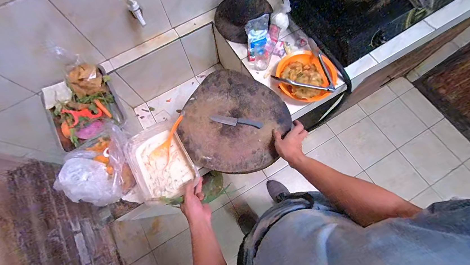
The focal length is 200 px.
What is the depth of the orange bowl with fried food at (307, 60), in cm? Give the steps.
Endpoints: (275, 74), (337, 74)
Real size ≈ 22.4 cm
Apparent size = 337 - 275 = 62 px
Depth = focal length · real size / apparent size = 200 · 22.4 / 62 = 72.3 cm
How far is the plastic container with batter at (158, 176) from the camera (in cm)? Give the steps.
Endpoints: (144, 129), (175, 198)
Real size ≈ 24.3 cm
Apparent size = √((175 - 144)² + (198 - 129)²) = 76 px
Depth = focal length · real size / apparent size = 200 · 24.3 / 76 = 63.9 cm
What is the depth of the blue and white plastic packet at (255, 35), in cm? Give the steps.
Endpoints: (257, 17), (253, 58)
Real size ≈ 15.5 cm
Apparent size = √((257 - 253)² + (58 - 17)²) = 41 px
Depth = focal length · real size / apparent size = 200 · 15.5 / 41 = 75.6 cm
